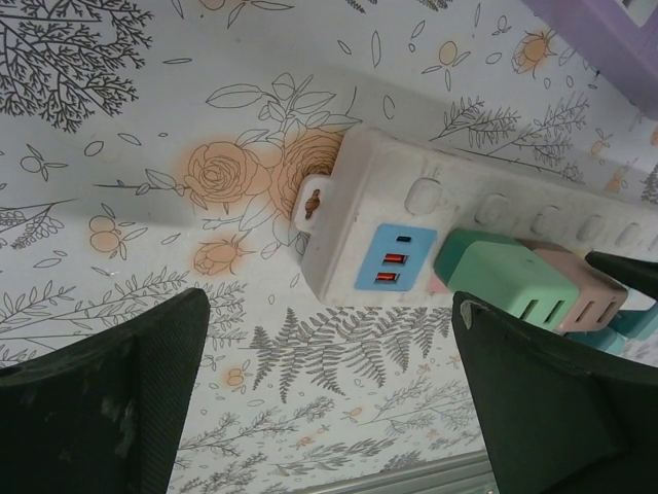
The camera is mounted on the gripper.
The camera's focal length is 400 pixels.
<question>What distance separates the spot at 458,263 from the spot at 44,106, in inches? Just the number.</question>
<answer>6.5</answer>
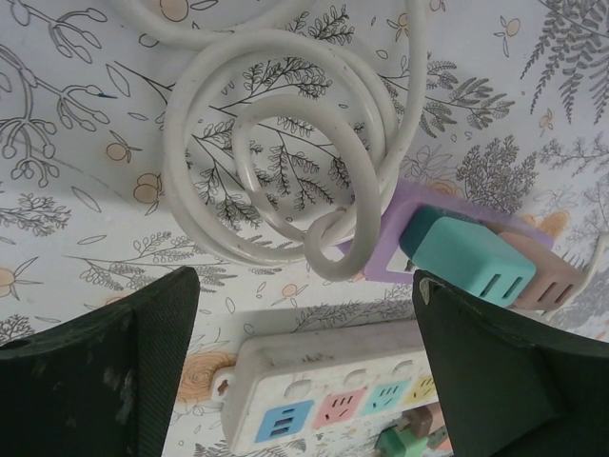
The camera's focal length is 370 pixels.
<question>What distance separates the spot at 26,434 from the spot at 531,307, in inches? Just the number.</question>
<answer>7.9</answer>
